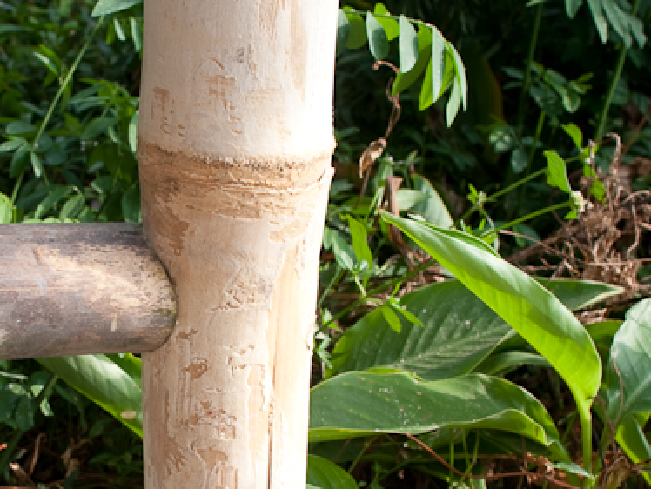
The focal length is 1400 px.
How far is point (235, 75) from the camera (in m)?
0.749
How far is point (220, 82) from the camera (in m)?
0.750
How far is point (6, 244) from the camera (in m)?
0.767
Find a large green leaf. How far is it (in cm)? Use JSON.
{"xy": [444, 329], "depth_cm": 109.8}
